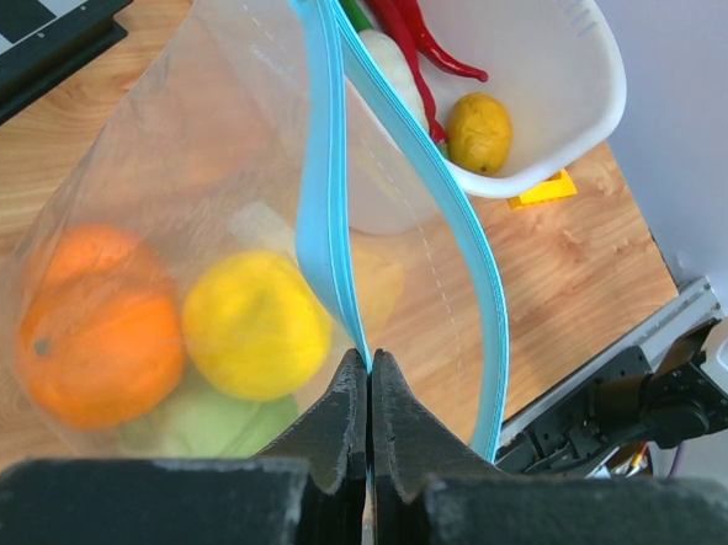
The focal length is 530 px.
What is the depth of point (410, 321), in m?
0.45
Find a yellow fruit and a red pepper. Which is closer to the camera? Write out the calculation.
Yellow fruit: at (255, 319), depth ≈ 25.0 cm
Red pepper: at (429, 48), depth ≈ 51.7 cm
Compare the depths: 25.0 < 51.7
Closer: yellow fruit
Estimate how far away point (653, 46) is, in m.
0.66
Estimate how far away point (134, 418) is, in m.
0.25
